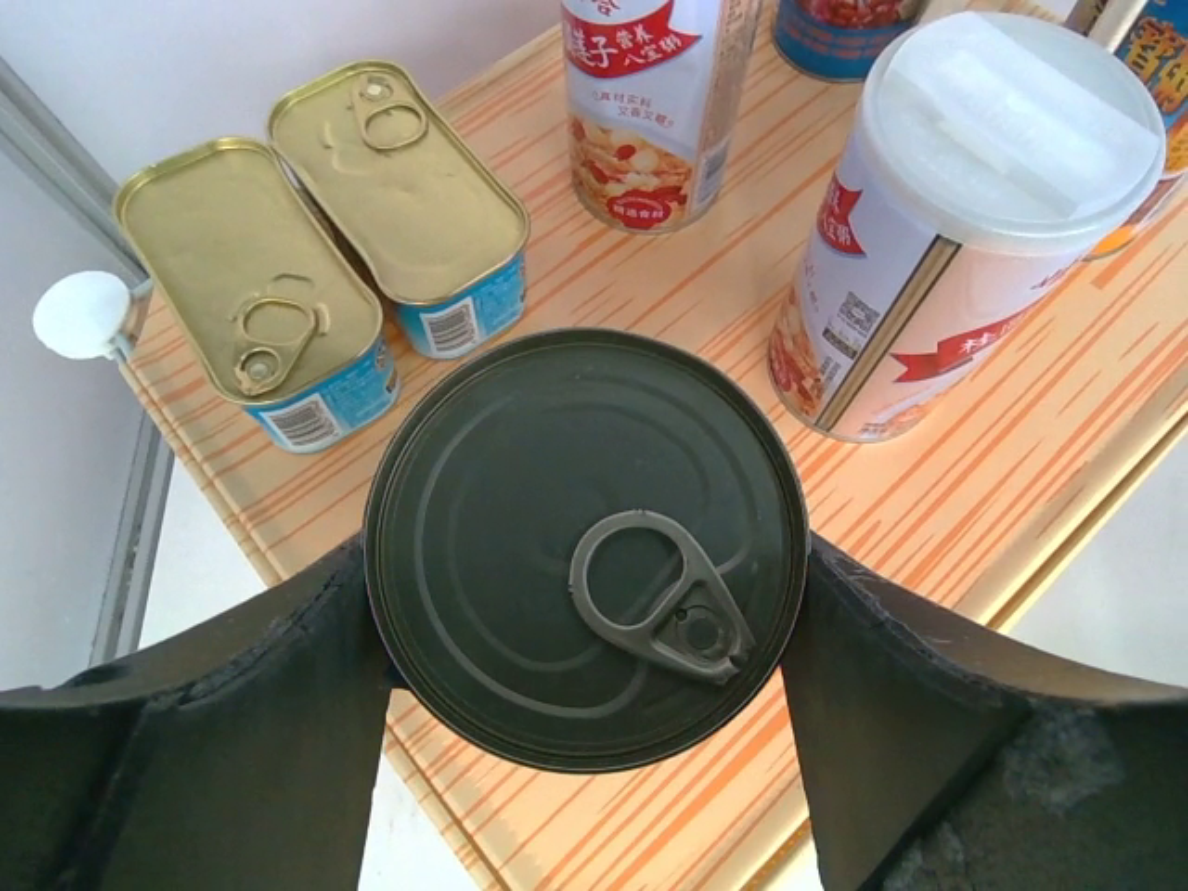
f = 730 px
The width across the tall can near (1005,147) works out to 6.1 cm.
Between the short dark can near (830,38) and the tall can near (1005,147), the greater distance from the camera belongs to the short dark can.
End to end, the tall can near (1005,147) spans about 12.5 cm.
